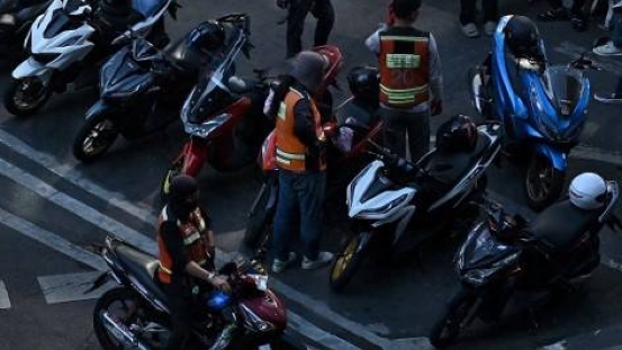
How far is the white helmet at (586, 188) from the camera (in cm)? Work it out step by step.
Endpoints: (567, 190), (609, 190)
True span: about 29.4 cm
Span in pixels = 609 - 567 = 42 px
Focal length: about 1750 px
Depth = focal length * true span / span in pixels = 1750 * 29.4 / 42 = 1225.0 cm
